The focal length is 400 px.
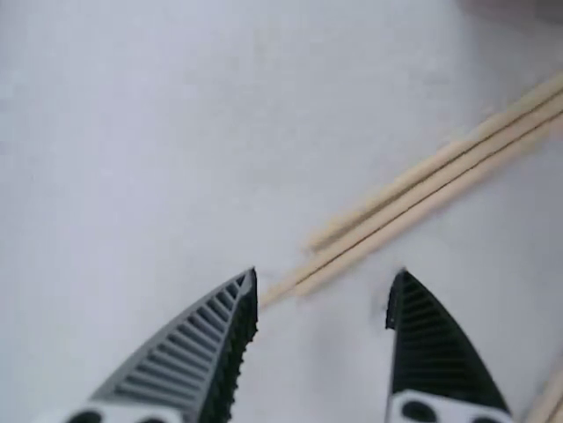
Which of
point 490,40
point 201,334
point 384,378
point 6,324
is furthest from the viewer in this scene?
point 6,324

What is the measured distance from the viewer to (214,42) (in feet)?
0.615

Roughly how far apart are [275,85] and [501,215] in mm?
110

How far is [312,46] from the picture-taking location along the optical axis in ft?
0.565

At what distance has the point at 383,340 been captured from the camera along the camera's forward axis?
0.601 feet

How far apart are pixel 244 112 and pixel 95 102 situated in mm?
91

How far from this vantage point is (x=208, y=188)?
20.3cm

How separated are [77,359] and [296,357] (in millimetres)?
152

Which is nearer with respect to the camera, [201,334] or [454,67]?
[201,334]

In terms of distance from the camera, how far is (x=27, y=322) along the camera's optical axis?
0.890 feet

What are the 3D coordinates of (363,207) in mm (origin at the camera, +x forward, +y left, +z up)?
(176, -36, 2)

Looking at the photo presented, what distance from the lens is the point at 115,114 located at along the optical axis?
0.703 feet

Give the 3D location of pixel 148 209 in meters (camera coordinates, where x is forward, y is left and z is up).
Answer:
(0.218, 0.074, 0.002)

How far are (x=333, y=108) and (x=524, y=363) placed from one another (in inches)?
5.21

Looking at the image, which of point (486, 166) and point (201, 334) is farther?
point (486, 166)

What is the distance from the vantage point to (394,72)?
16.3 cm

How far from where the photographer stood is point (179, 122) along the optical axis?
0.662 feet

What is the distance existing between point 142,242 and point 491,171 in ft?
0.580

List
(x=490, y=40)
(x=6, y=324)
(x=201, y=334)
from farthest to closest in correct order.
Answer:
(x=6, y=324), (x=490, y=40), (x=201, y=334)

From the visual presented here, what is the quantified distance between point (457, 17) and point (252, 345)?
17.5 cm

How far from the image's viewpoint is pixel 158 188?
0.700ft

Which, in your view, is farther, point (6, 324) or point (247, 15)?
point (6, 324)

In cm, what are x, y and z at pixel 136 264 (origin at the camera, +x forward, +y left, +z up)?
(22.7, 8.3, -3.0)
